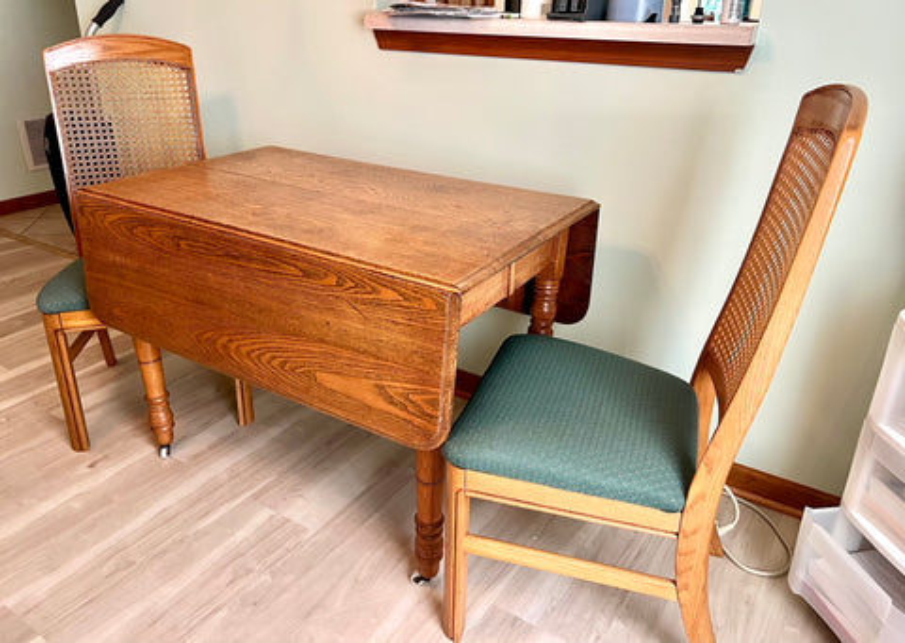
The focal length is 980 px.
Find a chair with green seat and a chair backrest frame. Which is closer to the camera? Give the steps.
Chair with green seat: pixel (647, 410), depth ≈ 171.8 cm
Chair backrest frame: pixel (787, 293), depth ≈ 144.2 cm
Comparison: 144.2 < 171.8
Closer to the camera: chair backrest frame
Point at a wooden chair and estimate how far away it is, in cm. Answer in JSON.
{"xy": [110, 146], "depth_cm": 227.4}
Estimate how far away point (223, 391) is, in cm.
256.5
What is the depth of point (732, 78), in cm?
193.3
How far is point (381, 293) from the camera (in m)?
1.60
